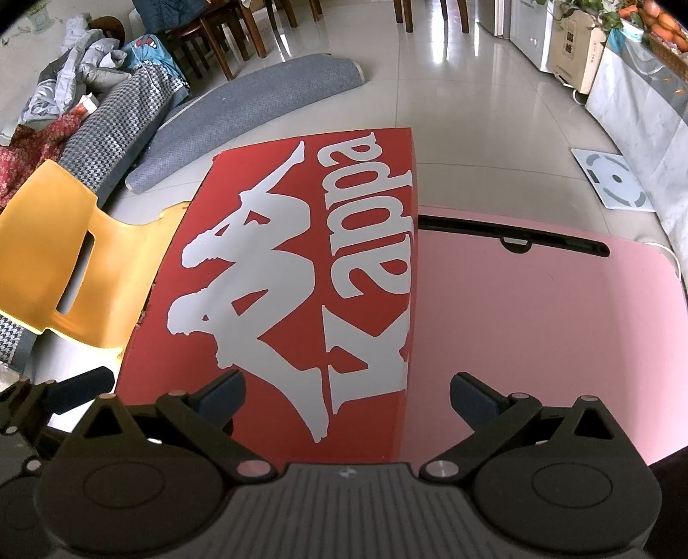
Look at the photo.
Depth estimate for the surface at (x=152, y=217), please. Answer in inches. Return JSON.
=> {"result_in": 36.2}
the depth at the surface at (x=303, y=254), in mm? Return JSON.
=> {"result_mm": 247}
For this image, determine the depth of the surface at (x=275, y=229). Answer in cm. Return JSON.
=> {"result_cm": 26.6}
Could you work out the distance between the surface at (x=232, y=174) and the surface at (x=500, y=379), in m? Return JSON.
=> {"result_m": 0.356}
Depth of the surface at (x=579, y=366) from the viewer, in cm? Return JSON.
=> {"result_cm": 26.5}
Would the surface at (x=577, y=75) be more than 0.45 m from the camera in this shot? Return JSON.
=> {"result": true}
